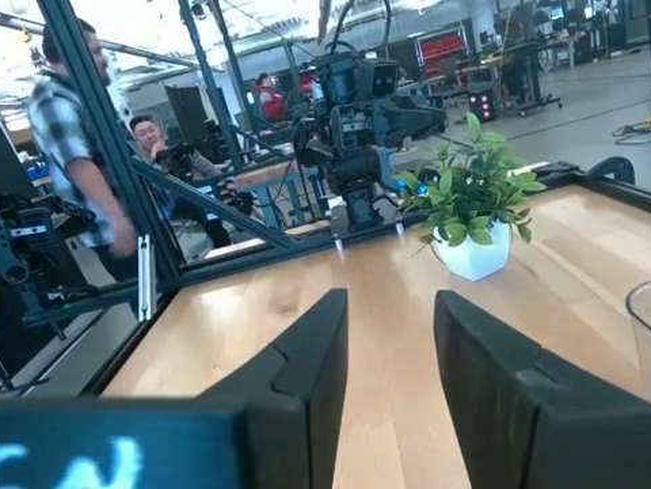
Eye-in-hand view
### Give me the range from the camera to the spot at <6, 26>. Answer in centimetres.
Roughly 361.7 cm

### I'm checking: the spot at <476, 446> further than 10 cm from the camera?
No

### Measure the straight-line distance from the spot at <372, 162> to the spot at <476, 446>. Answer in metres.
Roughly 0.662 m

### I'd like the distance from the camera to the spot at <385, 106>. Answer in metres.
Roughly 0.582 m

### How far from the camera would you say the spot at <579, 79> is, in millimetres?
Roughly 4708 mm

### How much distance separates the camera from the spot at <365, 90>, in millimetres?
Roughly 617 mm

